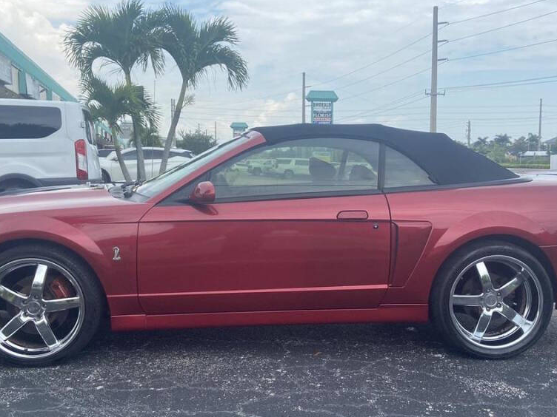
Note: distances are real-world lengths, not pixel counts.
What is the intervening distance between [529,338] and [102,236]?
261 centimetres

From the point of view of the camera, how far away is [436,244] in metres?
3.96

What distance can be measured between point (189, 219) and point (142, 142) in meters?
8.03

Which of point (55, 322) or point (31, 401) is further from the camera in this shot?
point (55, 322)

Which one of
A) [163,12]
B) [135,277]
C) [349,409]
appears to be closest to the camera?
[349,409]

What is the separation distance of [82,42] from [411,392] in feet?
15.8

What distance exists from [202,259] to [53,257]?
33.2 inches

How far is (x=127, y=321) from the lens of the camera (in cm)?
393

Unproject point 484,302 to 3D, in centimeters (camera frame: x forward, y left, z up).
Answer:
(402, -124, -57)

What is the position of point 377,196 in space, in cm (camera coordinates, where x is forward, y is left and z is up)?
(404, -59, 7)

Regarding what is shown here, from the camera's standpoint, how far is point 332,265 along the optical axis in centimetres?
394

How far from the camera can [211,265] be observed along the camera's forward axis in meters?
3.89

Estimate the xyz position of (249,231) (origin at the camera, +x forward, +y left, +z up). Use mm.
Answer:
(3913, 168, -132)

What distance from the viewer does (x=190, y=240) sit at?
3896 millimetres

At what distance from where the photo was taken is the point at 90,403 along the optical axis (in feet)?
10.9

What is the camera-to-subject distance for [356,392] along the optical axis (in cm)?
344

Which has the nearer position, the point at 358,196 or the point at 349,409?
the point at 349,409

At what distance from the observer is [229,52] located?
5.45 m

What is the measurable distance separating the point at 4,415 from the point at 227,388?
3.54ft

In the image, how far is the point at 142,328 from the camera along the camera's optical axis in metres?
3.95

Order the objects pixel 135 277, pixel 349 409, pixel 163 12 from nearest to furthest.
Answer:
pixel 349 409, pixel 135 277, pixel 163 12

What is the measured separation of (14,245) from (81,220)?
40 centimetres

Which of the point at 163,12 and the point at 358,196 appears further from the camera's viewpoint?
the point at 163,12
